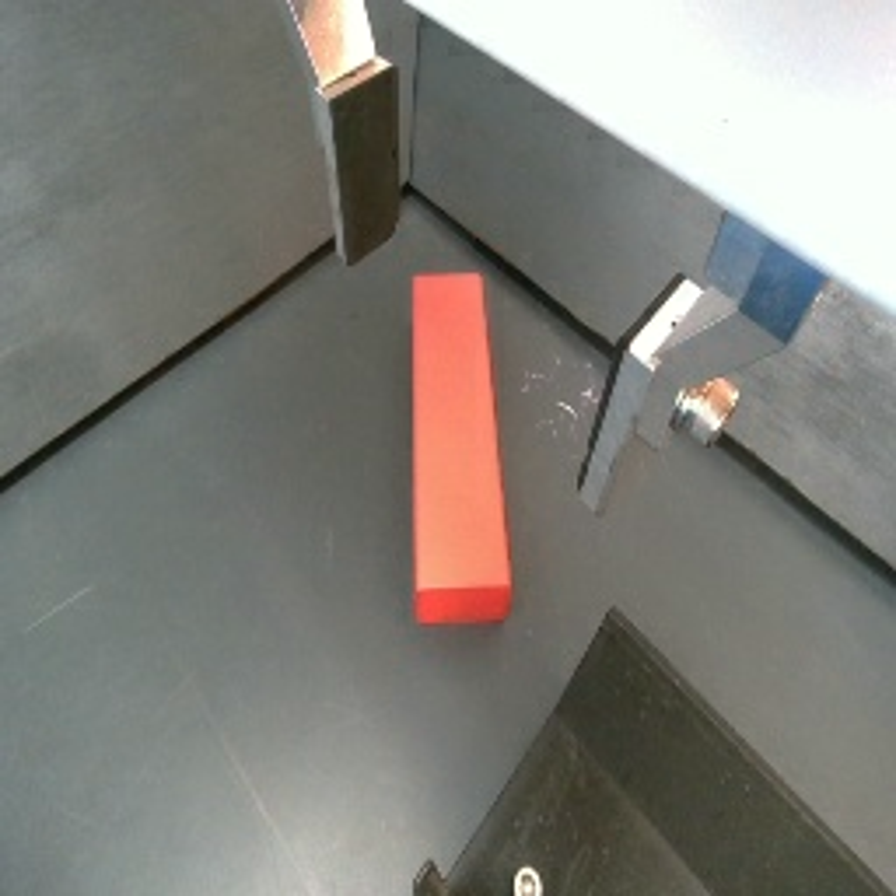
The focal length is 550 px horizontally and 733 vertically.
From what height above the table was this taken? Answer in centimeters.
23.1
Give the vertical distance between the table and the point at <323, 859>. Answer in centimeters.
0.0
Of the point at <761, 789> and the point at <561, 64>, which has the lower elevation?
point at <761, 789>
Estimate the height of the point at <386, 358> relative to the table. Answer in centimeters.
0.0
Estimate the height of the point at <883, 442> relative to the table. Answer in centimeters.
3.3
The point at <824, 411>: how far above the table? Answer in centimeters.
3.1
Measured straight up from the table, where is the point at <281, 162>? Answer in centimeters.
4.2
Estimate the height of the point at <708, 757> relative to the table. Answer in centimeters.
3.0
